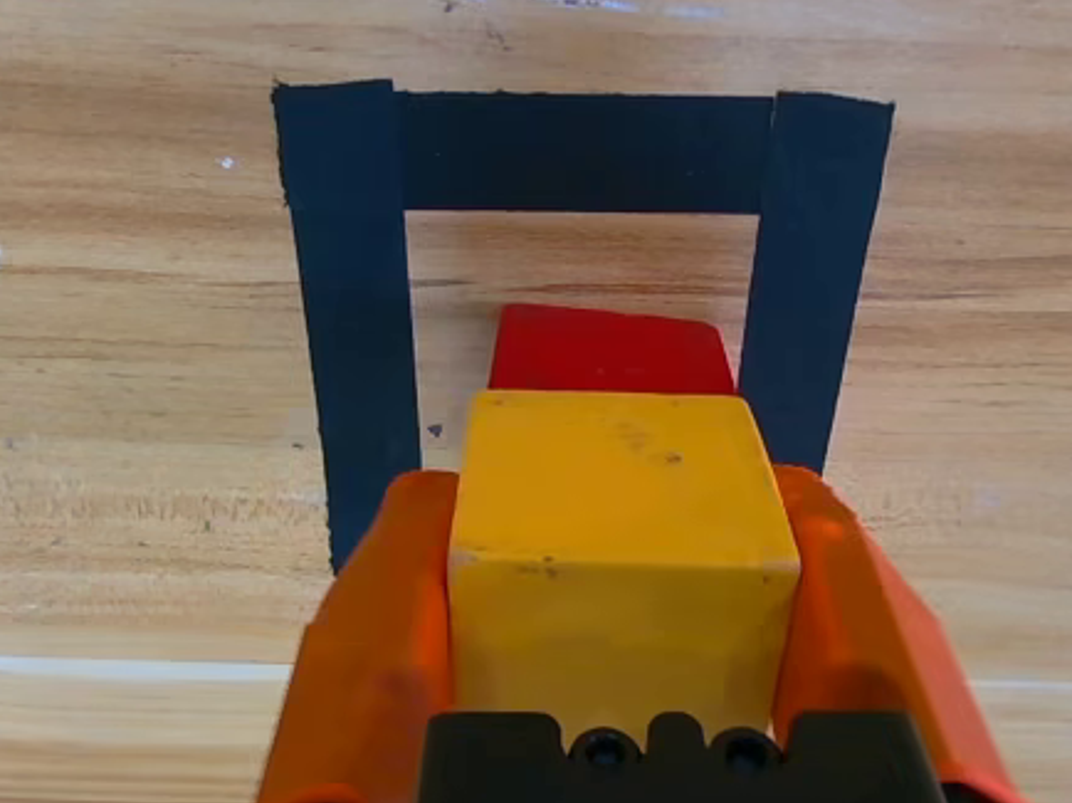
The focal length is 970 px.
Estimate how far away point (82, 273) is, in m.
0.176
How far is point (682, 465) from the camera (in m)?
0.127
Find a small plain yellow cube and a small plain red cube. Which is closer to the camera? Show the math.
Small plain yellow cube: pixel (621, 534), depth ≈ 11.7 cm
Small plain red cube: pixel (613, 352), depth ≈ 16.9 cm
Compare the depths: 11.7 < 16.9
Answer: small plain yellow cube
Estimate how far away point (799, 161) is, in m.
0.164
